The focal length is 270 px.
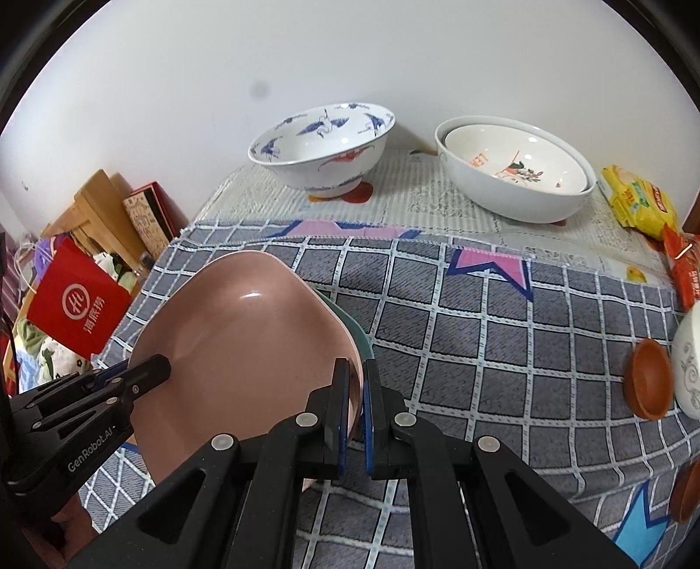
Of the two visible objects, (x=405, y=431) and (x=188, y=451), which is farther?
(x=188, y=451)

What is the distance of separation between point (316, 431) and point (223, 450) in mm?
28

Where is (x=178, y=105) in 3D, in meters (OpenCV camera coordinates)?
(-0.341, -0.372, 0.334)

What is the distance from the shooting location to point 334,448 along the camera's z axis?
68mm

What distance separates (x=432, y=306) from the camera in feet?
0.696

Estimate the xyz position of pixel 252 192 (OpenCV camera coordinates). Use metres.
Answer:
(-0.154, -0.159, 0.362)

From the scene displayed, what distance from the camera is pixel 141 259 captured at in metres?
0.465

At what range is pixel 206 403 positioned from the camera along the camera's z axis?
0.141 m

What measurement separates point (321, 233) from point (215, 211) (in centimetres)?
20.9

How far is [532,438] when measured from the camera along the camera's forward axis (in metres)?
0.140

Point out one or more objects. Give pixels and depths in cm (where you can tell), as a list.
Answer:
- crane-painted bowl (324, 148)
- white patterned bowl (689, 363)
- teal plate (356, 333)
- smaller bowl (512, 161): 29.2 cm
- large white bowl (516, 193): 19.3 cm
- brown saucer (647, 379)

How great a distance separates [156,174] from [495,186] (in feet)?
2.330

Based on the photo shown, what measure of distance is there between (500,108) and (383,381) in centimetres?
38.5

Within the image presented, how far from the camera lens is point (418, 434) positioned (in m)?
0.069

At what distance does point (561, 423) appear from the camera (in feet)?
0.456

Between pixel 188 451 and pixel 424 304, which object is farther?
pixel 424 304

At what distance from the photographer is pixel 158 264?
0.992 ft

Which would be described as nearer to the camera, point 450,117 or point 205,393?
point 205,393
